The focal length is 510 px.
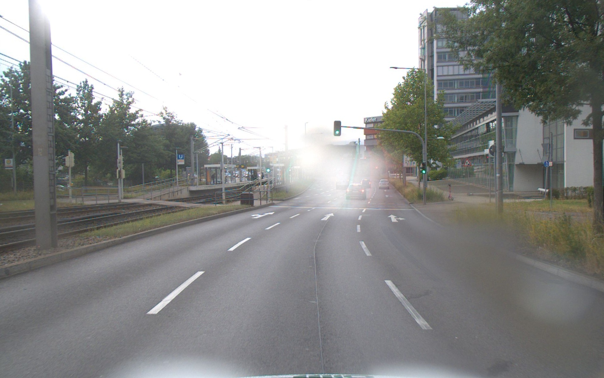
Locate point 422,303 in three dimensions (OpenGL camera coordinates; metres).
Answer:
(1.56, -1.52, -6.87)

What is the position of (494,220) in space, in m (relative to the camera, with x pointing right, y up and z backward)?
(6.16, -1.08, -16.74)

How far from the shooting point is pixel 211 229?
691 inches

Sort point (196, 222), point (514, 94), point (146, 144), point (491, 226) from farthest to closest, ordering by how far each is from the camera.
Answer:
point (146, 144)
point (196, 222)
point (491, 226)
point (514, 94)

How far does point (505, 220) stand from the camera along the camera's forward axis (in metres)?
13.4

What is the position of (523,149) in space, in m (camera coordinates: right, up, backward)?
(22.55, 3.59, -52.91)

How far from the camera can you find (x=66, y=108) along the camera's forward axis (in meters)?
51.5

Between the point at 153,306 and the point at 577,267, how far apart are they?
7.48 metres

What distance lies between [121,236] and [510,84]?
34.5 feet

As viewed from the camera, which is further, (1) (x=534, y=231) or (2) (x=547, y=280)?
(1) (x=534, y=231)

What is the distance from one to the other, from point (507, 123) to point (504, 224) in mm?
3450

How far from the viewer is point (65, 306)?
641 cm

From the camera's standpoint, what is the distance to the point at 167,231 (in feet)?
53.5

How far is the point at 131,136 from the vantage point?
62968mm

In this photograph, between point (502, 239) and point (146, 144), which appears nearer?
point (502, 239)

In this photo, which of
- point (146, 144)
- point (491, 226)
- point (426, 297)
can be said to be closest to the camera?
point (426, 297)

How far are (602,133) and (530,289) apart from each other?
464cm

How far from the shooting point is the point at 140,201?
37510 mm

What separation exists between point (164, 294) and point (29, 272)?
3.07 meters

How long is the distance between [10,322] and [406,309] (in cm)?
464

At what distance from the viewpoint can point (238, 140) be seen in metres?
56.4

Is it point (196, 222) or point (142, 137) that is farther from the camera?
point (142, 137)

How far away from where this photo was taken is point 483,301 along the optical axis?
7080 millimetres
